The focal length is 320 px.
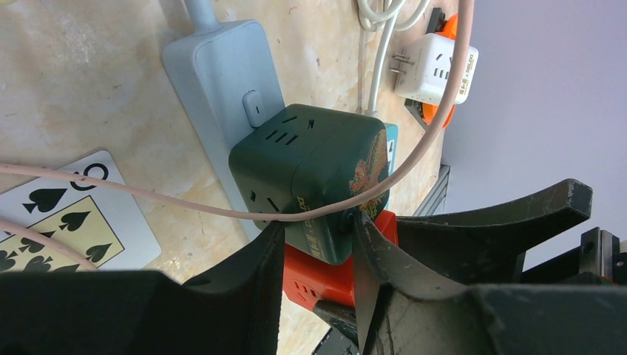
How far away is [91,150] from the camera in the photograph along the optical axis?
0.424 feet

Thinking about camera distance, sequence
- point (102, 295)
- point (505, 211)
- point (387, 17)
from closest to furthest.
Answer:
1. point (102, 295)
2. point (505, 211)
3. point (387, 17)

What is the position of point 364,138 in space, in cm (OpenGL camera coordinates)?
(2.0, 1.7, -13.8)

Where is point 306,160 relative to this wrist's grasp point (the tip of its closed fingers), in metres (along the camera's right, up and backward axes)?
(-0.005, 0.026, 0.016)

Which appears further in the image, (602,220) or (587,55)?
(602,220)

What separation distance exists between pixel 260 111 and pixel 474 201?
65.6 cm

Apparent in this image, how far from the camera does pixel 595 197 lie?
21.60 inches

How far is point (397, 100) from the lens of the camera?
375 mm

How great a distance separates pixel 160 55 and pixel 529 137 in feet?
2.031

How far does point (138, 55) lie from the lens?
0.134 meters

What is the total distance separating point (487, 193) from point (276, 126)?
636 mm

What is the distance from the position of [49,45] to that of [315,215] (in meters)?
0.112

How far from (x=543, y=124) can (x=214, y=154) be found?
586 mm

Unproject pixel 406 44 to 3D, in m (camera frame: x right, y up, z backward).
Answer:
(0.098, 0.149, -0.355)

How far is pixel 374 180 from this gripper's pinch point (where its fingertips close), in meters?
0.032

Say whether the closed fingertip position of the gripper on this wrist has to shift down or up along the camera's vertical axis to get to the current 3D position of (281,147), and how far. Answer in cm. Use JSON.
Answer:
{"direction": "up", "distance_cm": 3.3}

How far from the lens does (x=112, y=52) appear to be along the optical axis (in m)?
0.126

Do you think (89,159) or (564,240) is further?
(564,240)

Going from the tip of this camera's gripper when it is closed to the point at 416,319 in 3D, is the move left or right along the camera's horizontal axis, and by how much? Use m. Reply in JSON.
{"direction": "right", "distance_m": 0.016}

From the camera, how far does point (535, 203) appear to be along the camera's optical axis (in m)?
0.154

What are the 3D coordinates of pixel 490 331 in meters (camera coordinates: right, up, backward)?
(0.018, -0.016, -0.033)

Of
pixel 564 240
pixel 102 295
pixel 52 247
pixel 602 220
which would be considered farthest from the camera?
pixel 564 240

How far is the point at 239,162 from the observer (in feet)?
0.484

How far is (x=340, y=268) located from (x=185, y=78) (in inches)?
4.67

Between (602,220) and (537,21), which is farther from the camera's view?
(602,220)

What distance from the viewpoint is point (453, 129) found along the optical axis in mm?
644

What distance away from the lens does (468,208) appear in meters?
0.712
